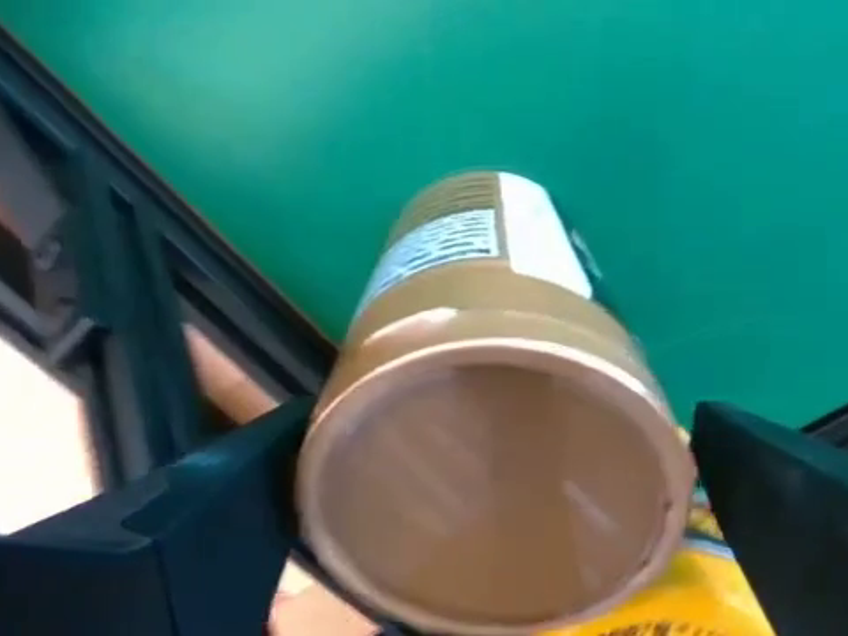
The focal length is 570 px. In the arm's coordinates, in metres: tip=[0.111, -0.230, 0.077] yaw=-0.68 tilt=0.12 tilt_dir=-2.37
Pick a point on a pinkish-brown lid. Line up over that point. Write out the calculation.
Pinkish-brown lid: pixel (495, 477)
Where the gripper would land: (489, 424)
Offset right in the picture ≈ 0.000 m
Offset up in the picture ≈ 0.006 m (as if seen from straight overhead; perspective puts the point's pixel below the landing spot)
Picture right, in the arm's axes = (cos(yaw), sin(yaw)) = (cos(-0.68), sin(-0.68)) = (0.778, -0.629)
Picture up, in the arm's axes = (-sin(yaw), cos(yaw)) = (0.629, 0.778)
Move = offset right × picture right + offset up × picture up = 0.000 × (0.778, -0.629) + 0.006 × (0.629, 0.778) = (0.004, 0.005) m
Goal = tip + move = (0.111, -0.230) + (0.004, 0.005) = (0.115, -0.225) m
Length of the move = √(0.004² + 0.005²) = 0.006 m
Already lined up (within 0.02 m)? 0.006 < 0.02, so yes
